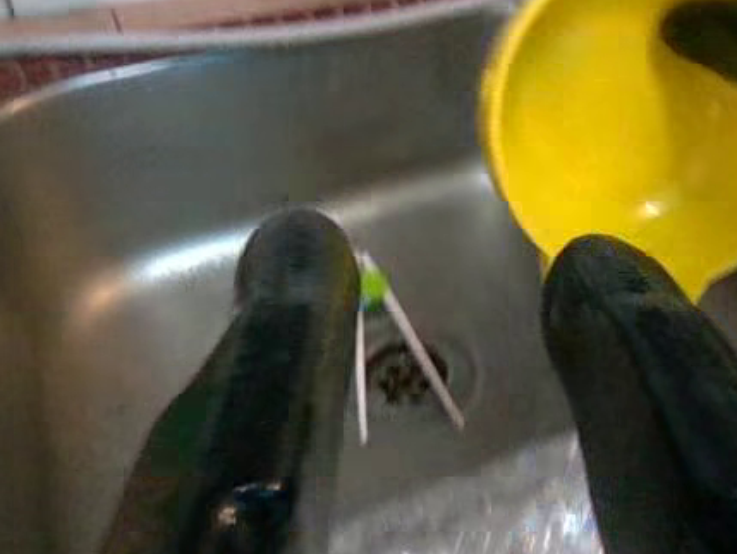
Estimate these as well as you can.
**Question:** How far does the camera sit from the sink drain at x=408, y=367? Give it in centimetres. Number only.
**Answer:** 40.9

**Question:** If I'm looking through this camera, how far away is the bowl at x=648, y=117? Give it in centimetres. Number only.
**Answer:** 25.3

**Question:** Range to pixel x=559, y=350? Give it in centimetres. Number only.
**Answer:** 9.7

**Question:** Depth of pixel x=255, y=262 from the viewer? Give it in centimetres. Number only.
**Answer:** 9.7

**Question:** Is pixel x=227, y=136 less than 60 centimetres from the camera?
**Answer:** Yes.

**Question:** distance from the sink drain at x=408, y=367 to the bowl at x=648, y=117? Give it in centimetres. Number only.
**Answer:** 21.0

